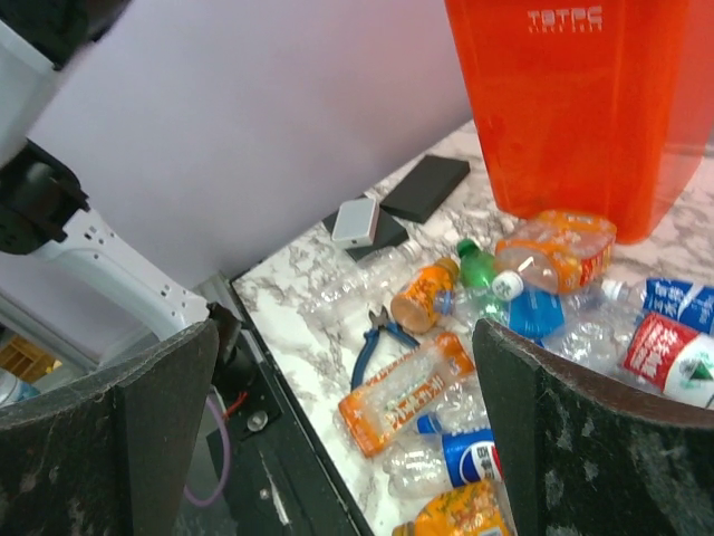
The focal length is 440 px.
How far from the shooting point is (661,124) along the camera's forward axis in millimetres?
465

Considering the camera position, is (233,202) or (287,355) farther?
(233,202)

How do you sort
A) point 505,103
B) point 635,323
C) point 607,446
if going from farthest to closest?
point 505,103 > point 635,323 > point 607,446

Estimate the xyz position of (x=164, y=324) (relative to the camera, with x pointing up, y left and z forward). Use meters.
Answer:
(-0.066, 0.243, 0.539)

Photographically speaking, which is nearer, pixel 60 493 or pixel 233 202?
pixel 60 493

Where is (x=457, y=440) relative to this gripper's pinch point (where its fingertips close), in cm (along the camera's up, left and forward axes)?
(-15.2, -10.5, 29.3)

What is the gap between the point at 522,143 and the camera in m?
0.587

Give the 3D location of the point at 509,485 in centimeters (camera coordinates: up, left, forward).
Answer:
(-5.6, -3.9, 11.4)

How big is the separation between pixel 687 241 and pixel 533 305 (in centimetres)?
24.6

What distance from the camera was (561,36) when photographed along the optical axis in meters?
0.445

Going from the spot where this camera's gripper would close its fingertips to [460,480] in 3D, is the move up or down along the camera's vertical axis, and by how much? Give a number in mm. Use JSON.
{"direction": "down", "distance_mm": 187}

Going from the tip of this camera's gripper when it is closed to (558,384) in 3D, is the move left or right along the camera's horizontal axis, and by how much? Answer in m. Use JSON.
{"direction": "right", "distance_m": 0.045}

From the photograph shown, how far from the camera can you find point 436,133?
98.2 centimetres

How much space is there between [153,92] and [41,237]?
0.348m

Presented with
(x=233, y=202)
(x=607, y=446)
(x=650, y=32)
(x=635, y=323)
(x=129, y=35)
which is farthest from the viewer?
(x=233, y=202)

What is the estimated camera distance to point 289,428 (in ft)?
1.931

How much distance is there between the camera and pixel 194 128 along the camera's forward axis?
2.399ft

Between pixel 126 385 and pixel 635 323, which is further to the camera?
pixel 635 323

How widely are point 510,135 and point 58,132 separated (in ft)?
2.144

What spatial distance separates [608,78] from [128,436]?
1.711 feet

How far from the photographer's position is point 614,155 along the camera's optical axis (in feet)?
1.665

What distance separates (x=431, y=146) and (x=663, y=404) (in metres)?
0.975

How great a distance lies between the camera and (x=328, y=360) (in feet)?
2.114

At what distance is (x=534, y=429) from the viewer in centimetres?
9.6

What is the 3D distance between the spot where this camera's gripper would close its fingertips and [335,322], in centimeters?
54.7

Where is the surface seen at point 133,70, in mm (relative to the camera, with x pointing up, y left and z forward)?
(300, 340, 648)

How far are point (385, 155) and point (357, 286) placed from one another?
357 millimetres
